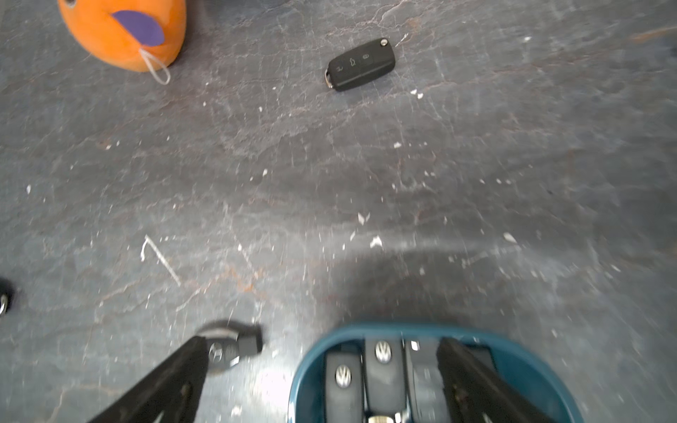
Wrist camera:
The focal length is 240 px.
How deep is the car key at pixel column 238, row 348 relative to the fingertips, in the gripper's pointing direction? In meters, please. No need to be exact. Around 0.08 meters to go.
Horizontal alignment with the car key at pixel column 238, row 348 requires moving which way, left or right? Left, as far as I can tell.
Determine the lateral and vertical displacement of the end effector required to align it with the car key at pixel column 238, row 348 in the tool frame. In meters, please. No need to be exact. You'd move 0.08 meters left and 0.11 meters down.
